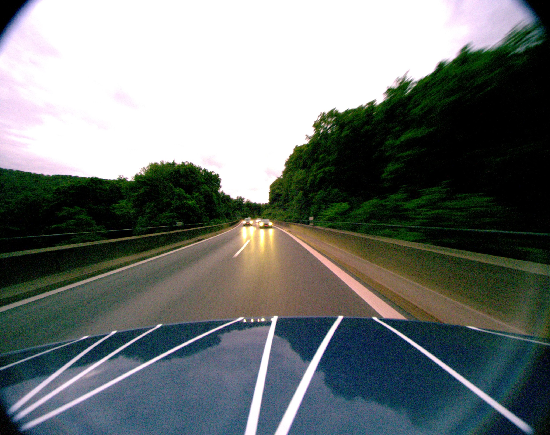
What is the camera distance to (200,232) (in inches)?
665

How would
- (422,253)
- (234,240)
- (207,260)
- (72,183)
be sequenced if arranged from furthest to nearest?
(72,183) → (422,253) → (234,240) → (207,260)

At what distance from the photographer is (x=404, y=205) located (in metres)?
22.3

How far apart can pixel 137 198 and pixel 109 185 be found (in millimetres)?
38086

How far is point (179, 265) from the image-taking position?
7.48 meters

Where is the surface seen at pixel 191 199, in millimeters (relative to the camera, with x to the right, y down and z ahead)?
(-22834, -5361, 51928)

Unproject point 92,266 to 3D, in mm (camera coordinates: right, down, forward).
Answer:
(-6253, 1582, 6564)

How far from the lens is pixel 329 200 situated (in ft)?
135

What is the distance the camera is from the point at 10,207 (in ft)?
222

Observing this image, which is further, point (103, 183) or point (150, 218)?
point (103, 183)

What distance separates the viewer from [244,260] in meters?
7.81

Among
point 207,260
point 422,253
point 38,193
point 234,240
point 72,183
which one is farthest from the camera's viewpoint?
point 38,193

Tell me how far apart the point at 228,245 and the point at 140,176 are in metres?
61.0

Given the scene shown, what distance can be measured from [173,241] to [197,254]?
3.44 metres

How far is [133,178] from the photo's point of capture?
62.5 metres

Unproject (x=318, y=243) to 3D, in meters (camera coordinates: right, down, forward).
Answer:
(2.37, 1.33, 10.77)

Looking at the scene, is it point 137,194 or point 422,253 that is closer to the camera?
point 422,253

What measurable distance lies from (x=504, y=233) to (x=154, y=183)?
242ft

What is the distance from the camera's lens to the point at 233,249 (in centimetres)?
1077

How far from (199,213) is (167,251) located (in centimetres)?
4683

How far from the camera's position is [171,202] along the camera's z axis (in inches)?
1950

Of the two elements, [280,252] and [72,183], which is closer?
[280,252]

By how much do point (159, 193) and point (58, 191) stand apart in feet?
139
